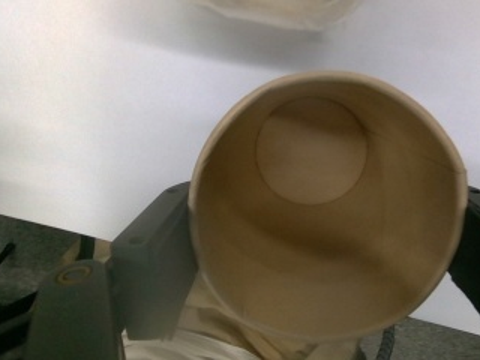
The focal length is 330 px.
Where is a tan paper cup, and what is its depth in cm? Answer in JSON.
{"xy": [327, 203], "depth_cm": 15.6}
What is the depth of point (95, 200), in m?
0.334
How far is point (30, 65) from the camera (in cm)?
29.8
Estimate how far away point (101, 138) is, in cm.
31.4
